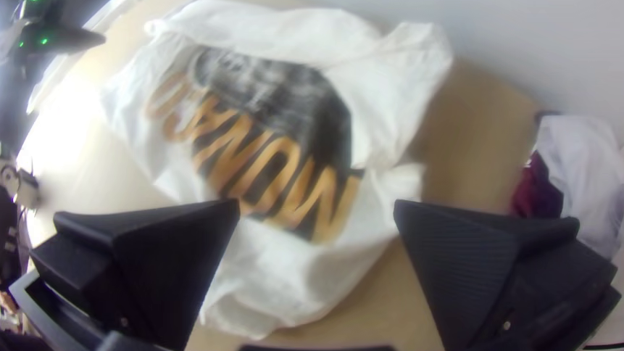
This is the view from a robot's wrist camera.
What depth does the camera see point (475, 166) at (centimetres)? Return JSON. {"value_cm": 27.7}
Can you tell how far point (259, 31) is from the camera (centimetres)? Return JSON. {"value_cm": 34.4}
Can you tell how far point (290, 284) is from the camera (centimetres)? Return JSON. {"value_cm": 21.0}
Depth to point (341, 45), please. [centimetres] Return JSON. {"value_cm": 29.0}
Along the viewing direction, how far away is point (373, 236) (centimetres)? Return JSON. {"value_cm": 24.6}
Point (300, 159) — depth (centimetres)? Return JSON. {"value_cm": 27.1}
